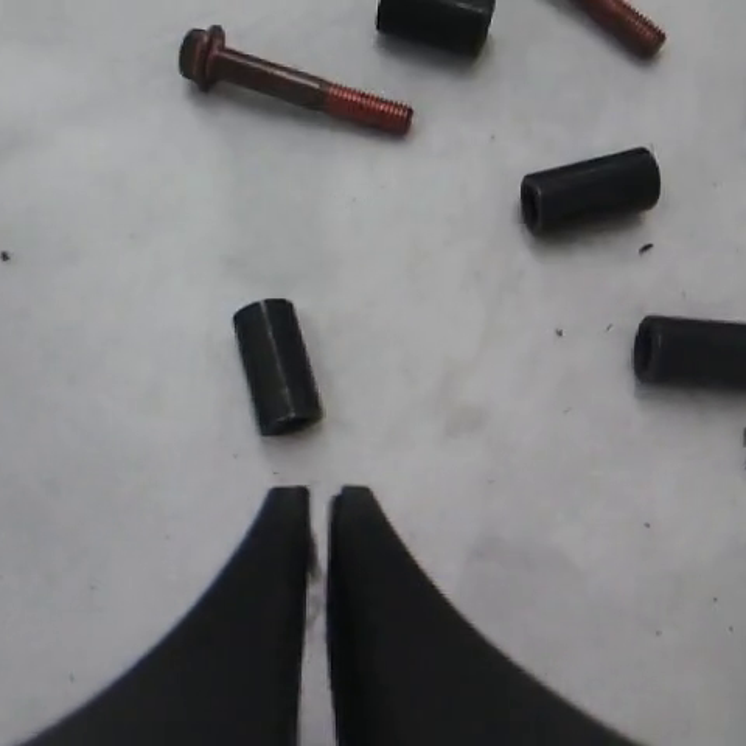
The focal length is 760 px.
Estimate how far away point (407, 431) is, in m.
0.21
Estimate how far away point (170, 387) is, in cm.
22.0
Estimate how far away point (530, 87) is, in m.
0.24
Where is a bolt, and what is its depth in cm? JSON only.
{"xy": [209, 62], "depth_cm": 23.9}
